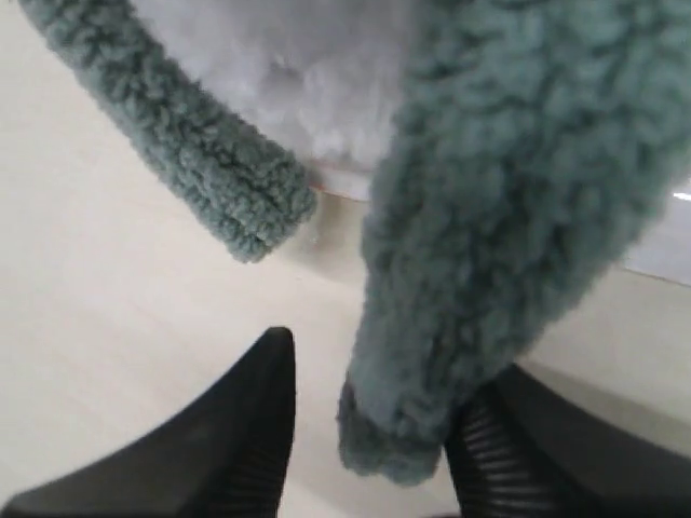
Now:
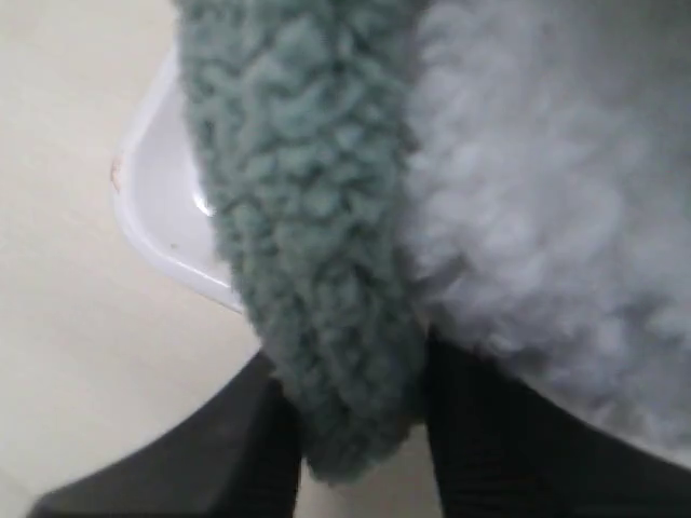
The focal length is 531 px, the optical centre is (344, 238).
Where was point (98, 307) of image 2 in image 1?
[156, 190]
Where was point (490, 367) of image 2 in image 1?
on the gripper
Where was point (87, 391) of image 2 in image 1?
[161, 246]
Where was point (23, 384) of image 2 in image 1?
[127, 250]
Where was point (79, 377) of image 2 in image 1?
[155, 238]
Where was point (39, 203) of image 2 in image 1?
[109, 128]
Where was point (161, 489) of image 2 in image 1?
on the gripper
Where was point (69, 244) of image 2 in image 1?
[131, 151]
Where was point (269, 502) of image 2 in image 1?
on the gripper
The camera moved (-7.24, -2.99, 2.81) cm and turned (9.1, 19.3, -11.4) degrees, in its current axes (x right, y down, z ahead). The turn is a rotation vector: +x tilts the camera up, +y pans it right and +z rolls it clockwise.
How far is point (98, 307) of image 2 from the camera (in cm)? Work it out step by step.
Same point in image 1: (156, 190)
Lens distortion: small
With the camera's turn undone = (156, 190) rotated by (-9.1, -19.3, 11.4) degrees = (-71, 210)
Disparity in x = -71 - 98 = -169 px
Pixels from centre = -71 - 344 = -415 px
Depth = (focal length · move right - pixels from centre · move ahead) / disparity = (531 · (-7.24) - (-415) · 2.81) / (-169) = (-3844.44 - (-1166.15)) / (-169) = -2678.29 / (-169) = 15.8 cm
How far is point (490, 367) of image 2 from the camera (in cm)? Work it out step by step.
Same point in image 1: it moves with the camera, so can't triangulate
Depth ≈ 9.2 cm
